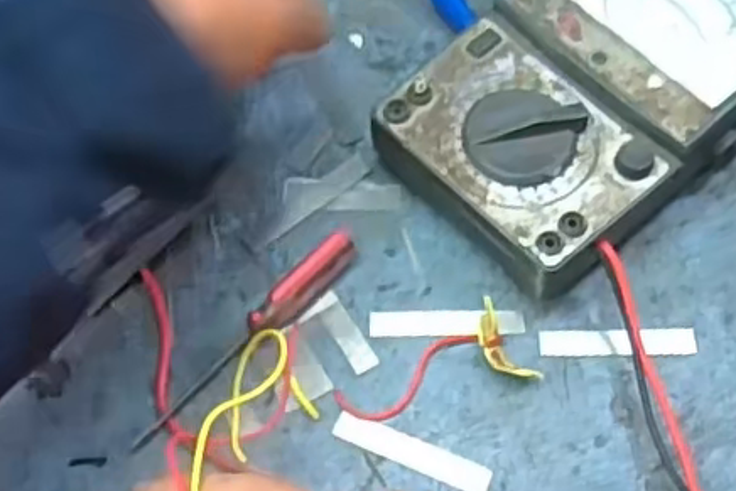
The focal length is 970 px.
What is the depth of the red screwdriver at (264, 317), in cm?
39.9
